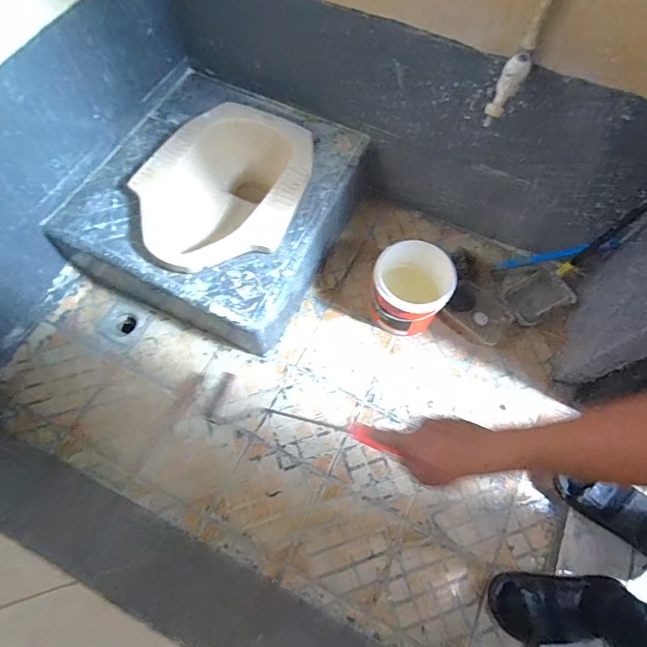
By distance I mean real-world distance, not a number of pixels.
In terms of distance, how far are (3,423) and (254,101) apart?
3.349 ft

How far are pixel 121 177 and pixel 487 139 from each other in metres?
0.88

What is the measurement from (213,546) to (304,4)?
3.833 feet

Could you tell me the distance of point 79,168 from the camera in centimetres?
96.3

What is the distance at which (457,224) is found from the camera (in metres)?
1.17

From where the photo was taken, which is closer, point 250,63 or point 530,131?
point 530,131

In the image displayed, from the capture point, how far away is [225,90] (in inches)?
44.24

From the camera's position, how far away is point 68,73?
2.823 ft

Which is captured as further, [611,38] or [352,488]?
[352,488]

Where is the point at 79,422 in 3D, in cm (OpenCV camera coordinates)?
(-57.7, 23.3, 95.8)

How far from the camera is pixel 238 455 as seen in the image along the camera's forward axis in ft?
3.07

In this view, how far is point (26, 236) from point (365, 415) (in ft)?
2.92

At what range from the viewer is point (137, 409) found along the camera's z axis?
0.98 metres

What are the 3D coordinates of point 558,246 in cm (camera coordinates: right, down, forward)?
(60.5, -19.8, 104.3)

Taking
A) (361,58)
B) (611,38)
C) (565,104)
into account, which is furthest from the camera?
(361,58)

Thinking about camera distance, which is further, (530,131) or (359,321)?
(359,321)

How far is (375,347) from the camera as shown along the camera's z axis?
3.429 ft

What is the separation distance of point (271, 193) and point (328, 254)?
0.28 meters

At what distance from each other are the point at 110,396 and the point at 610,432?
99.6 centimetres

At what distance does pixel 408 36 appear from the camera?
2.680ft

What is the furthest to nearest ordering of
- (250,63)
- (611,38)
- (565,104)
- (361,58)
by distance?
(250,63) > (361,58) > (565,104) > (611,38)

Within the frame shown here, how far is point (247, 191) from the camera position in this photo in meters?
1.11

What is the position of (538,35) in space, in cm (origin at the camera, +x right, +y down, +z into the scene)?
(37.8, -50.5, 71.2)
